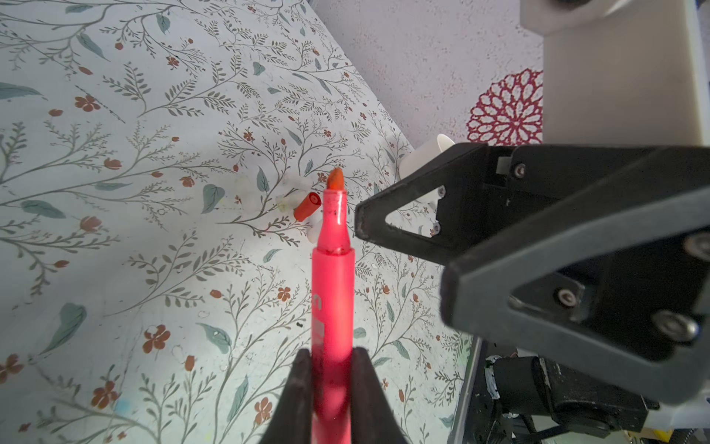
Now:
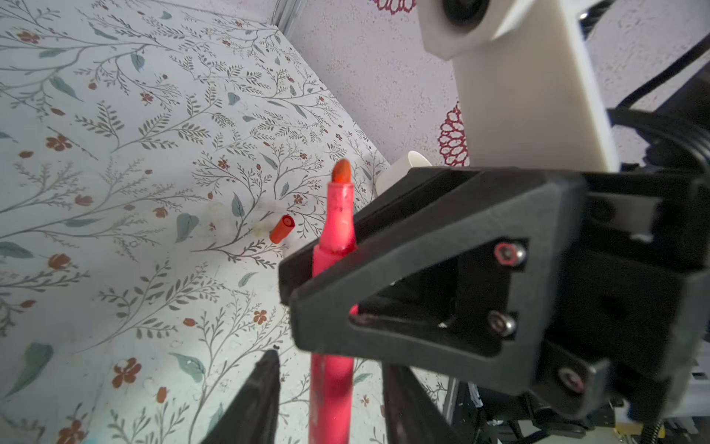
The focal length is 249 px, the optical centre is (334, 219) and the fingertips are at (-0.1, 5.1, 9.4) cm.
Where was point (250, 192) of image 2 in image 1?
[274, 167]
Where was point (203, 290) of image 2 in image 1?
[229, 263]
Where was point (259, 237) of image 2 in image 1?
[283, 213]
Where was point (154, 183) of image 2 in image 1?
[180, 151]
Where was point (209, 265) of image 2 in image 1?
[235, 238]
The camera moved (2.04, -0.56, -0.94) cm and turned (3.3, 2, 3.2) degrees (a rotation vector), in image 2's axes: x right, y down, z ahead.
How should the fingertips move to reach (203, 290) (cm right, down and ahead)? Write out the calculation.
In image 1: (229, 263)
Lens distortion: small
Without the rotation = (229, 263) rotated by (-3.3, -2, -3.2) degrees = (220, 285)
Shift in x = 220 - 203 = 17 px
Pixels from centre = 220 - 334 = -114 px
Depth = (focal length · move right - pixels from centre · move ahead) / shift = (249 · 2.04 - (-114) · (-0.94)) / 17 = (507.96 - 107.16) / 17 = 400.8 / 17 = 23.6 cm
Right of the camera ≈ -12.3 cm
Down from the camera ≈ 6.3 cm
Offset = (right, down, depth) - fingertips = (-12.3, 6.3, 23.6) - (-0.1, 5.1, 9.4) = (-12.2, 1.2, 14.2) cm
Between the fingers? no
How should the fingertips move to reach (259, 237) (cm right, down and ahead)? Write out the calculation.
In image 1: (283, 213)
Lens distortion: small
Without the rotation = (283, 213) rotated by (-3.3, -2, -3.2) degrees = (274, 230)
Shift in x = 274 - 259 = 15 px
Pixels from centre = 274 - 334 = -60 px
Depth = (focal length · move right - pixels from centre · move ahead) / shift = (249 · 2.04 - (-60) · (-0.94)) / 15 = (507.96 - 56.4) / 15 = 451.56 / 15 = 30.1 cm
Right of the camera = (x - centre x) · depth / focal length = (259 - 334) · 30.1 / 249 = -9.1 cm
Down from the camera = (y - centre y) · depth / focal length = (237 - 219) · 30.1 / 249 = 2.2 cm
Offset = (right, down, depth) - fingertips = (-9.1, 2.2, 30.1) - (-0.1, 5.1, 9.4) = (-9.0, -2.9, 20.7) cm
Between the fingers? no
